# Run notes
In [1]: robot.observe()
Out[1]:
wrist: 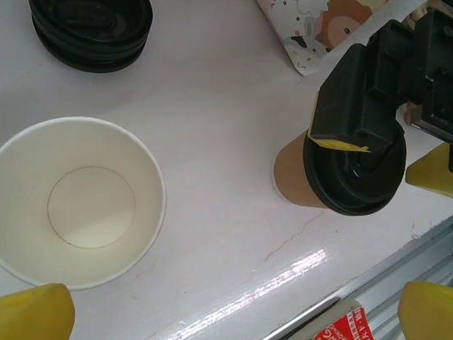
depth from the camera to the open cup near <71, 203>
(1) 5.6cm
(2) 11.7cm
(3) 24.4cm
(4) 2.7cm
(3)
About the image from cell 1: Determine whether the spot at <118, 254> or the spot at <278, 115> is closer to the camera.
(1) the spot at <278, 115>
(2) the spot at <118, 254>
(2)
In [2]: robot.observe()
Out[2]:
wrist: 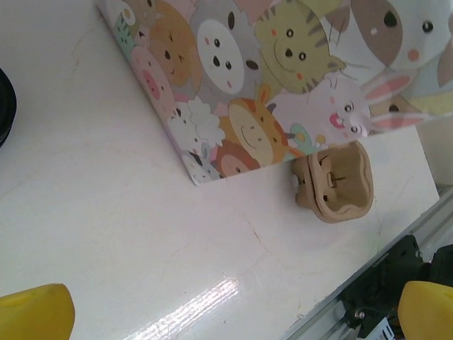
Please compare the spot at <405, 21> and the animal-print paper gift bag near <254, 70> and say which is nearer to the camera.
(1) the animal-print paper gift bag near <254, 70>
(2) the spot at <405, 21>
(2)
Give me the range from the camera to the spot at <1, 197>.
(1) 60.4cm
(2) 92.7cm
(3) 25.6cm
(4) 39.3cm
(3)
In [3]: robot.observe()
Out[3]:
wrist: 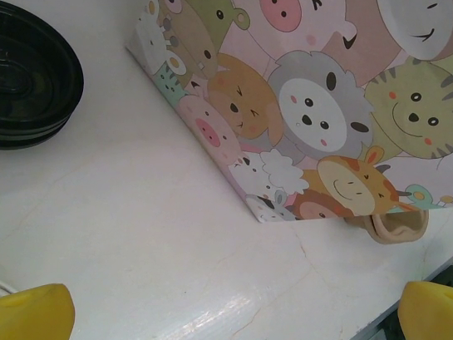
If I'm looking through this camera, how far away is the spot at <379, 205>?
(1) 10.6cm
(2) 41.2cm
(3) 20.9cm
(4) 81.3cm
(3)
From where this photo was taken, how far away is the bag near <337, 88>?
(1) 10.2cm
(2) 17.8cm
(2)
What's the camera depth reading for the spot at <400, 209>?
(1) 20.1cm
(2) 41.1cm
(1)
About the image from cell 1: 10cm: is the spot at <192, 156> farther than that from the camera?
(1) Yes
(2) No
(1)
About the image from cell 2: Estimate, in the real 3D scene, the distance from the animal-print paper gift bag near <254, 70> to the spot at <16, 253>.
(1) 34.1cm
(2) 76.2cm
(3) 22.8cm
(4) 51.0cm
(3)
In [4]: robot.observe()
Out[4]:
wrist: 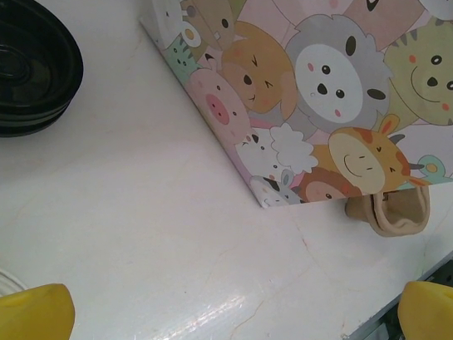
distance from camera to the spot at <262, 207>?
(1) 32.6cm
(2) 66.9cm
(1)
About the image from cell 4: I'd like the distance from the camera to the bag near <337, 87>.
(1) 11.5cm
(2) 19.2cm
(2)
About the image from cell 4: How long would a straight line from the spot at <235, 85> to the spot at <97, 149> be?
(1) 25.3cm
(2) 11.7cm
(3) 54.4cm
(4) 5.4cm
(2)
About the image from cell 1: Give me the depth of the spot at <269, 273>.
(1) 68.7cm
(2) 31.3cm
(2)
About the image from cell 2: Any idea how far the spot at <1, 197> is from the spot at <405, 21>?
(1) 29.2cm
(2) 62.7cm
(1)
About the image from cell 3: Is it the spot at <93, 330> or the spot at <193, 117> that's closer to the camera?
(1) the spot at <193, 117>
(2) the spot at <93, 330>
(2)
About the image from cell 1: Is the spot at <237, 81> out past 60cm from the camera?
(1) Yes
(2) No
(2)
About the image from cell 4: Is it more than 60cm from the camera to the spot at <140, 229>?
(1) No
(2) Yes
(1)
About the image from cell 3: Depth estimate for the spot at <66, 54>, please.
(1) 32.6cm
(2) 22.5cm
(2)
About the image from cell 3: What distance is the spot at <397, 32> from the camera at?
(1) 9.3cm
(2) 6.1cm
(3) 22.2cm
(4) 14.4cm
(4)
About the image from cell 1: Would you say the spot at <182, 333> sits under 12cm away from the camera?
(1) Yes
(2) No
(2)
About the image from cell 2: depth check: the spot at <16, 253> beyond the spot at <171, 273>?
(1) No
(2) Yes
(1)
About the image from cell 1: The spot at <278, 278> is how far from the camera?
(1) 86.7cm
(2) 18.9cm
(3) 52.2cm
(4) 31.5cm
(4)
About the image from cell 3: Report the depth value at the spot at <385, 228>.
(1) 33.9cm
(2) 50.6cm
(1)
